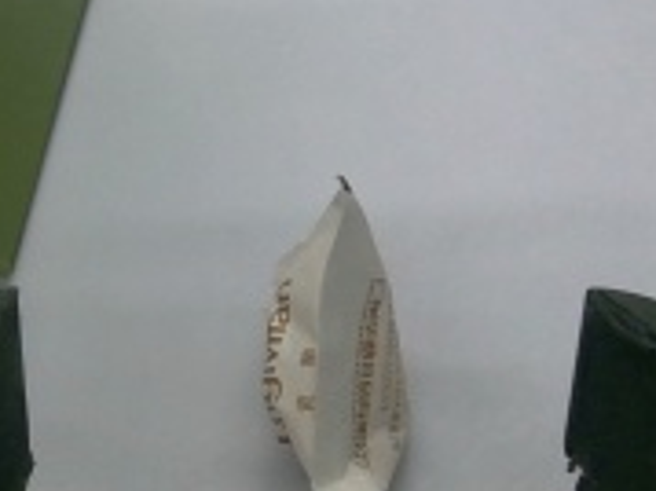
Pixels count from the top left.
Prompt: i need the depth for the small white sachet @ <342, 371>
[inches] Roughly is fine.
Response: 5 in

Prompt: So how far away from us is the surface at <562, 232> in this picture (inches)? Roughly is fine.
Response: 7 in

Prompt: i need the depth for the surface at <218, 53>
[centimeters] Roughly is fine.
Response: 22 cm

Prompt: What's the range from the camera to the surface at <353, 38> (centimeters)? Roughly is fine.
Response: 22 cm

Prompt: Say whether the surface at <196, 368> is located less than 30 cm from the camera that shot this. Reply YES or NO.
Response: YES

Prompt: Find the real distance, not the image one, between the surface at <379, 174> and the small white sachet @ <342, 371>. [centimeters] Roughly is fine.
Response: 7 cm

